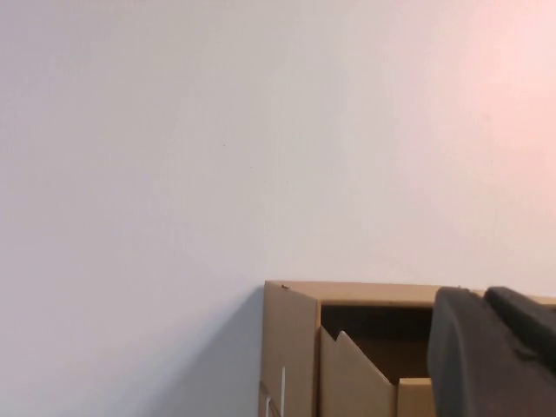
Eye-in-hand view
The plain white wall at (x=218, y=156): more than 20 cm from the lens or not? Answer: yep
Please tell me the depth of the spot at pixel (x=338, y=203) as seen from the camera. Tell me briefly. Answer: About 42.7 cm.
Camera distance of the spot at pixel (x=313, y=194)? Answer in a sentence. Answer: The camera is 42.5 cm from the spot at pixel (x=313, y=194).
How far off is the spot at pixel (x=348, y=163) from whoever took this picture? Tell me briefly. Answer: Roughly 43.1 cm from the viewpoint.
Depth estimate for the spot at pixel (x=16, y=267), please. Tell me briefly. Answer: Depth: 39.1 cm.
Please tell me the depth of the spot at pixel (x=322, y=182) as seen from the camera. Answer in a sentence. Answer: The camera is 42.7 cm from the spot at pixel (x=322, y=182).
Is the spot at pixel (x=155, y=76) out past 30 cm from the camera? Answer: yep
